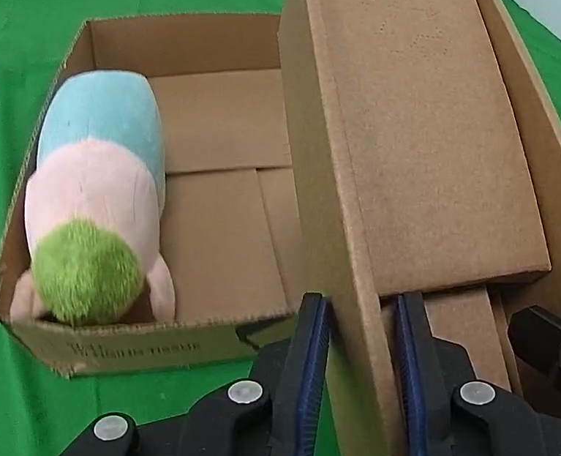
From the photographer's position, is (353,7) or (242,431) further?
(353,7)

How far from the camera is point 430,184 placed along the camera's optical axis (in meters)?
0.15

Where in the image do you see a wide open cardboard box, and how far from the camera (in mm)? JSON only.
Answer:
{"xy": [217, 118], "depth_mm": 545}

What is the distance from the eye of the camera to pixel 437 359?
8.9 centimetres

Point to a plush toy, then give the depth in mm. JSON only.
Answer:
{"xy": [94, 192], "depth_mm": 300}

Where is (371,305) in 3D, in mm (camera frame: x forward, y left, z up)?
(107, -22, -19)

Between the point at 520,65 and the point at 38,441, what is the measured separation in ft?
1.38

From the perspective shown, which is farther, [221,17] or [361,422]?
[221,17]

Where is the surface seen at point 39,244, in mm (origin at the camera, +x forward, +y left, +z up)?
(273, 163, -14)

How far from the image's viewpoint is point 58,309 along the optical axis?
27.4 centimetres

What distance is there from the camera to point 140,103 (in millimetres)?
376

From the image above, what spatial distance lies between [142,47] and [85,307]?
39.8cm

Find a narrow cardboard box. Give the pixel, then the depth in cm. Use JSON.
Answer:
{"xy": [423, 118], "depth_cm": 15.5}

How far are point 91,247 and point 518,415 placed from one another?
0.886ft

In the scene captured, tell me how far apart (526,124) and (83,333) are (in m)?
0.28

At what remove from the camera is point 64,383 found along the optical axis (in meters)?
0.34

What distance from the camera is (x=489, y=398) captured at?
71 millimetres

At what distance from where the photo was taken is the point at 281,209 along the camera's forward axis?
0.47 metres

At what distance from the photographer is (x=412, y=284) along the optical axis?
0.14 metres

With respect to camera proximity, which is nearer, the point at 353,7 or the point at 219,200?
the point at 353,7
